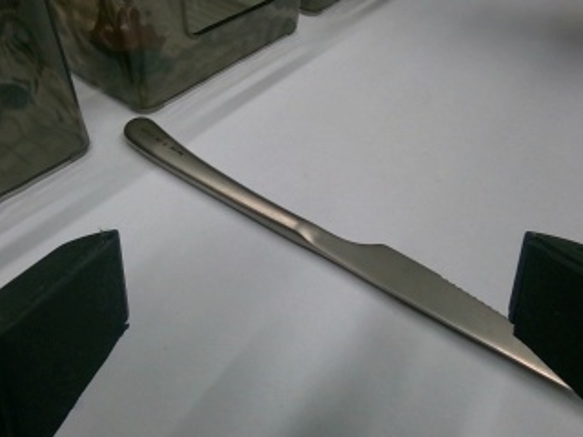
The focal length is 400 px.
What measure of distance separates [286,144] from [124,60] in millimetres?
91

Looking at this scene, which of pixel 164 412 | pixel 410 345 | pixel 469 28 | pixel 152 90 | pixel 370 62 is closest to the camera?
pixel 164 412

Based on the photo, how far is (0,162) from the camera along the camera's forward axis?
0.158 metres

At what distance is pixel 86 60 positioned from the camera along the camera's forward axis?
21.2cm

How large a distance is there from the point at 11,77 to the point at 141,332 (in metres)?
0.106

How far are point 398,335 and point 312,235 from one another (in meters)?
0.052

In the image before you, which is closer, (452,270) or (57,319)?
(57,319)

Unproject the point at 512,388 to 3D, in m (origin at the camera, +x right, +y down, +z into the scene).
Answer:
(0.079, 0.061, 0.141)

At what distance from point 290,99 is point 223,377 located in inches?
6.64

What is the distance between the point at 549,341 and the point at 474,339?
73mm

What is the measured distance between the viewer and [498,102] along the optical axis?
10.51 inches

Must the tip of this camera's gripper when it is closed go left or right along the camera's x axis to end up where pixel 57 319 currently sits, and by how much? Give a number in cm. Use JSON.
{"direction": "left", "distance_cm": 4.6}

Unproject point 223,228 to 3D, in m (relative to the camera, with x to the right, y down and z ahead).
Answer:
(-0.030, 0.004, 0.173)

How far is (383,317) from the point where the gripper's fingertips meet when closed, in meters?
0.058

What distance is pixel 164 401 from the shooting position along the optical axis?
125mm

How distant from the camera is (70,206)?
0.557 ft

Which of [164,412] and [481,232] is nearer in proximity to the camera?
[164,412]

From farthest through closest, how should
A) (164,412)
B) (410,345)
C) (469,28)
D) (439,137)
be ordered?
1. (469,28)
2. (439,137)
3. (410,345)
4. (164,412)

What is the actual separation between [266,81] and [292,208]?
107mm

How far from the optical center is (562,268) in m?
0.074

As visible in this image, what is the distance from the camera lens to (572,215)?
0.205m

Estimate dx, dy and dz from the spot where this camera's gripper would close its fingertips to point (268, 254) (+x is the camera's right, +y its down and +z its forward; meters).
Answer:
(-0.017, 0.007, 0.053)

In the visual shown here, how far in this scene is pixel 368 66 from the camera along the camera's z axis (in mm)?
278

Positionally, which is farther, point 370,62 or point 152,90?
point 370,62

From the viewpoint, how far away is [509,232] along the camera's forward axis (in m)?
0.192

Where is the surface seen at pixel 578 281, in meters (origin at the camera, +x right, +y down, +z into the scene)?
(0.051, 0.011, 0.071)

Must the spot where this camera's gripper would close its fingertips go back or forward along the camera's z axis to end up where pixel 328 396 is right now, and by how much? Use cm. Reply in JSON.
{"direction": "forward", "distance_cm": 1.8}
